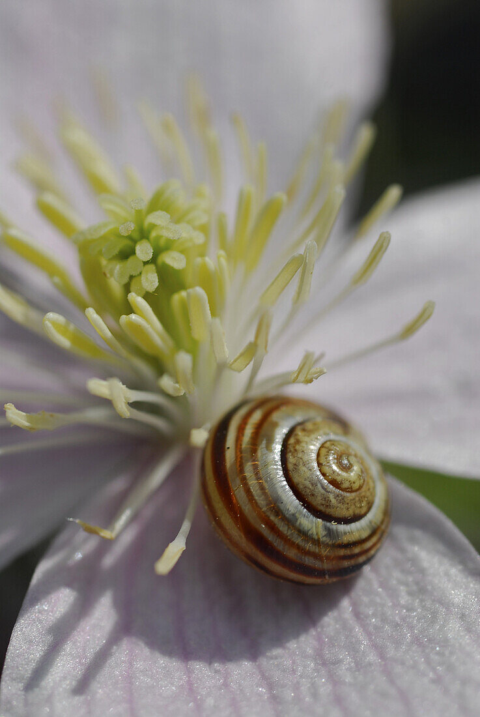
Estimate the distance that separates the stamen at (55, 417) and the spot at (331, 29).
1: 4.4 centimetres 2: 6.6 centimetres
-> 1
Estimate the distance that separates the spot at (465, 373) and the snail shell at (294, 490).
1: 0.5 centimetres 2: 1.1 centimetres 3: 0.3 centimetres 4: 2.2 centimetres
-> 4
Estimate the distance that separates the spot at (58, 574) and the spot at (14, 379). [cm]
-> 1.8 centimetres
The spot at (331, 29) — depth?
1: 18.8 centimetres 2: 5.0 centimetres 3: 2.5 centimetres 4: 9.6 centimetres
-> 4
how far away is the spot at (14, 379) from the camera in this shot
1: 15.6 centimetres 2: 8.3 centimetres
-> 2
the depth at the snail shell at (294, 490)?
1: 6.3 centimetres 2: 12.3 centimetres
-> 1
